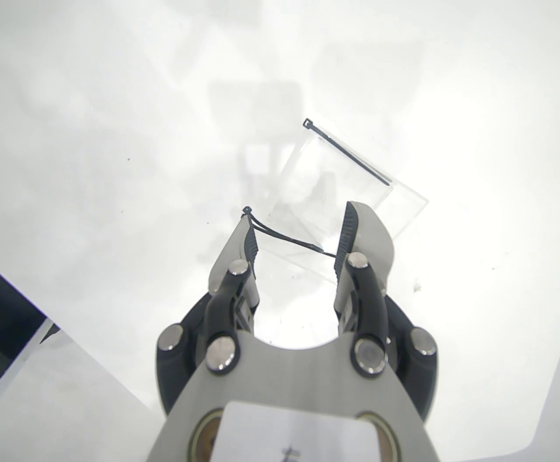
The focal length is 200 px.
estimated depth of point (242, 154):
15.8 centimetres
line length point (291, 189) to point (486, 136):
16.4 centimetres
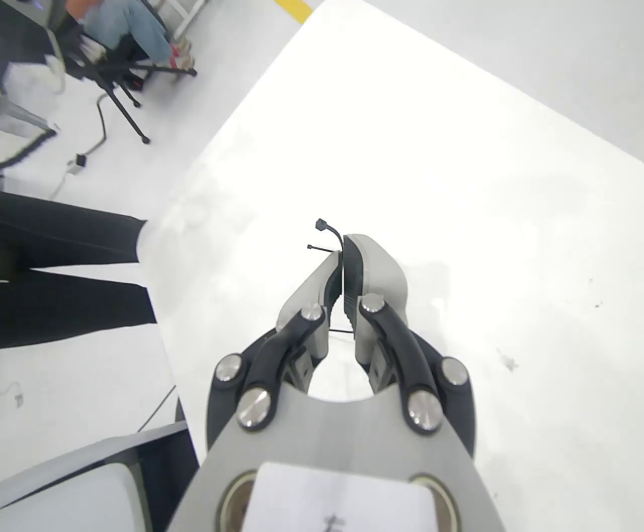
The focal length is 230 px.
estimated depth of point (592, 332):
17.3 centimetres
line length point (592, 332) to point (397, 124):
26.7 centimetres
